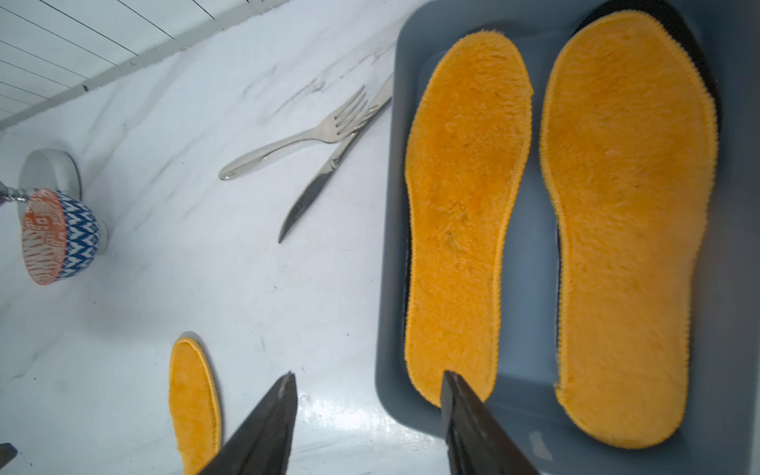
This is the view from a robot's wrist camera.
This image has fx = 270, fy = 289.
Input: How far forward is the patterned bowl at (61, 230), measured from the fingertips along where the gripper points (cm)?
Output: 22.6 centimeters
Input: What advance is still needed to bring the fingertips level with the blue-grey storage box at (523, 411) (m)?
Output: 0.053 meters
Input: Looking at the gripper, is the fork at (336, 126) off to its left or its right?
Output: left
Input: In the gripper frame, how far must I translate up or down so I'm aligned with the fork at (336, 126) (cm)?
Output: up: 6.4 centimeters
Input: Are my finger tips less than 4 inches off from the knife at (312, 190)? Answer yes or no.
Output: no
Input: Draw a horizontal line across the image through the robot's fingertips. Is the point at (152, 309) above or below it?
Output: above
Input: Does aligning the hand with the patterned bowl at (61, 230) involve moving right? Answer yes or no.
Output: no
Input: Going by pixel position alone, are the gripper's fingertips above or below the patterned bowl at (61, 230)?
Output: below
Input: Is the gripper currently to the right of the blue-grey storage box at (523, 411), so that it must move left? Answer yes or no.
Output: no
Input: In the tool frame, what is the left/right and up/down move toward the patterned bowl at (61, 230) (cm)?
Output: left: 37.6 centimeters; down: 4.8 centimeters
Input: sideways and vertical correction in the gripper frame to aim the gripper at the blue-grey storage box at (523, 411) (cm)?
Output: right: 10.6 centimeters; down: 9.5 centimeters
